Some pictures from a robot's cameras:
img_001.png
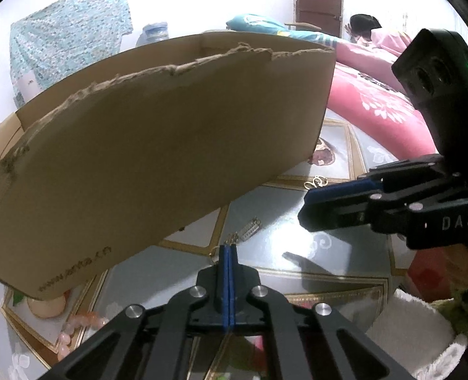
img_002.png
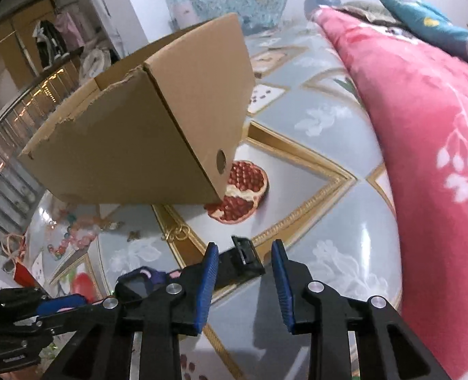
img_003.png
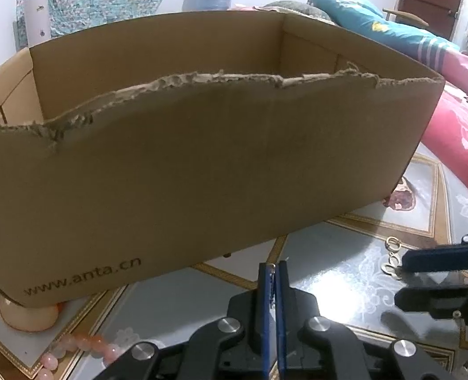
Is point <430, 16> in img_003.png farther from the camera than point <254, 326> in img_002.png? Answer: Yes.
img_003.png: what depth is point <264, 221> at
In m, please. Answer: Around 0.153 m.
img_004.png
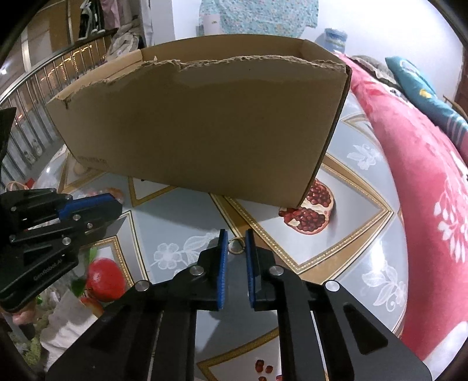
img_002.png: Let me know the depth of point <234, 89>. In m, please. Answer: Around 0.188 m.
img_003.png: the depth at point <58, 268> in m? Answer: Around 0.112 m.
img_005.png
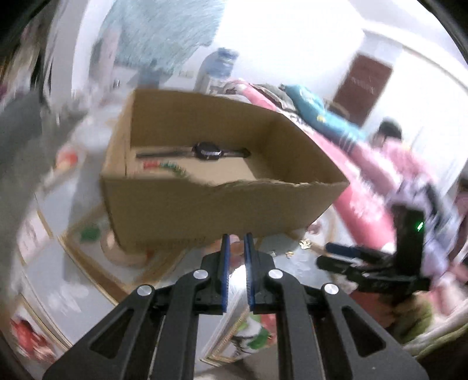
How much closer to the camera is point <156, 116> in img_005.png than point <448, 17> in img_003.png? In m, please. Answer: 1.333 m.
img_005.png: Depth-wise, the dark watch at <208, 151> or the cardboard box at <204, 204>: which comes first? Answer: The cardboard box.
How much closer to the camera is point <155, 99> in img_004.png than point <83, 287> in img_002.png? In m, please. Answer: 0.064 m.
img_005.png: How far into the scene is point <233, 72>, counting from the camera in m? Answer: Around 1.792 m.
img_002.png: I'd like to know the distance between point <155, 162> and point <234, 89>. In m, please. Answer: Around 0.110 m.
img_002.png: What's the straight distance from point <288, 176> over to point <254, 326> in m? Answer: Around 0.105 m.
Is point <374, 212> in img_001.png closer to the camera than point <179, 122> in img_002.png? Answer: Yes.
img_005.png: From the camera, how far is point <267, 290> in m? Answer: Around 0.072 m.
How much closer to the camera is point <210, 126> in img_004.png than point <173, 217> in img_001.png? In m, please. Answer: 0.032 m.
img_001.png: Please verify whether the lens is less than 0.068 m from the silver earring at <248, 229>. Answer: No.
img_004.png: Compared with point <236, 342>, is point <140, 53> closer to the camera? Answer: No.
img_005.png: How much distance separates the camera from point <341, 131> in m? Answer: Around 0.668 m.
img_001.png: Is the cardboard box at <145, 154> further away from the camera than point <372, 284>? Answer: No.
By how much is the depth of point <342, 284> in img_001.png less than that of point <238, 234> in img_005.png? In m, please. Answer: 0.101 m.
